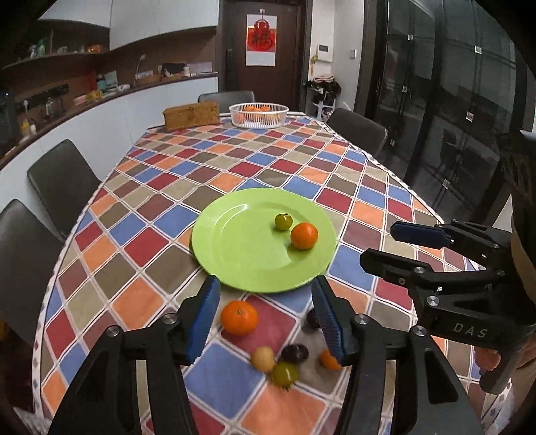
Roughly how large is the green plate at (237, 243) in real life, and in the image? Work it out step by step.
Actual size ~ 21.5 cm
Edges: (191, 240), (336, 240)
Apparent size = 336 - 191 = 145 px
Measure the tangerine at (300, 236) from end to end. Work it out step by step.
Actual size ~ 4.0 cm
Edges: (290, 236), (318, 236)
Apparent size = 318 - 290 = 28 px
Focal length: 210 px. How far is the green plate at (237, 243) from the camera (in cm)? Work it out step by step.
Depth = focal length * actual size / apparent size = 210 * 21.5 / 145 = 31.1 cm
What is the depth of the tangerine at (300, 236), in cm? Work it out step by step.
Depth = focal length * actual size / apparent size = 210 * 4.0 / 28 = 30.0 cm
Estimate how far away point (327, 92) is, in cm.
169.1
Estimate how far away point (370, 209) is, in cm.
39.3
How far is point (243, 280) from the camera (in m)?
0.249
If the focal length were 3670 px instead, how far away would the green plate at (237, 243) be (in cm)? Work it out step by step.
Depth = focal length * actual size / apparent size = 3670 * 21.5 / 145 = 544.2 cm
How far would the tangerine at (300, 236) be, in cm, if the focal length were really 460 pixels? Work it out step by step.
Depth = focal length * actual size / apparent size = 460 * 4.0 / 28 = 65.7 cm
